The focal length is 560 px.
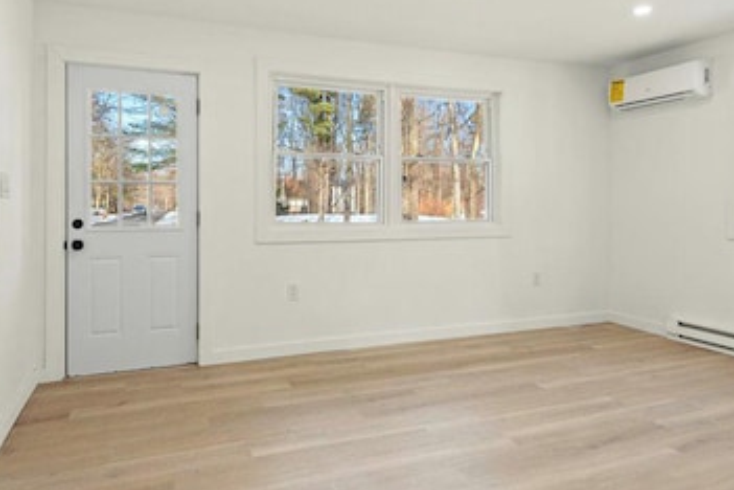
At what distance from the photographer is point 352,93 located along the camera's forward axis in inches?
175

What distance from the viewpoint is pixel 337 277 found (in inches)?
171

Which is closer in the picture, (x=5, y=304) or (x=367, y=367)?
(x=5, y=304)

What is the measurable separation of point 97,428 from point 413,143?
3.06 m

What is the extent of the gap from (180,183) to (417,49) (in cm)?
216

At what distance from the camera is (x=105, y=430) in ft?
9.43

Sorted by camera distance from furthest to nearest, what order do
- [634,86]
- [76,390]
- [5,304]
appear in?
[634,86] > [76,390] > [5,304]

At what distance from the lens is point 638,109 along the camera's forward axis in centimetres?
496

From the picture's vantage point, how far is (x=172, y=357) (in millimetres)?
3934

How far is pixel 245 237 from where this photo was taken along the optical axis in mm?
4050

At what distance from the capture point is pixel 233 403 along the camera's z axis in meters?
3.27

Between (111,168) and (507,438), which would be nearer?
(507,438)

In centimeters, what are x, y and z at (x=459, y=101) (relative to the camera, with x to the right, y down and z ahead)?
(79, -126, 486)

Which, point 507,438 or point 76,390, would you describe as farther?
point 76,390

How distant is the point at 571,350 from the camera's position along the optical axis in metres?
4.40

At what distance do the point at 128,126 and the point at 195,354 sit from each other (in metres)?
1.64

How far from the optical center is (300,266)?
4.23 meters

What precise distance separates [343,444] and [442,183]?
2646 millimetres

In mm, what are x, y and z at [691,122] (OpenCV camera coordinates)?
(2572, -991, 4508)

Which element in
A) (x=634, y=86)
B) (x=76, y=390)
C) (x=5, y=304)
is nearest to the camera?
(x=5, y=304)

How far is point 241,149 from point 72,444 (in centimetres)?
212

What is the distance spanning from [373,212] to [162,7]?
84.7 inches

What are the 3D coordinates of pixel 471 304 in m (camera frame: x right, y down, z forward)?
(0.87, 0.48, 4.85)
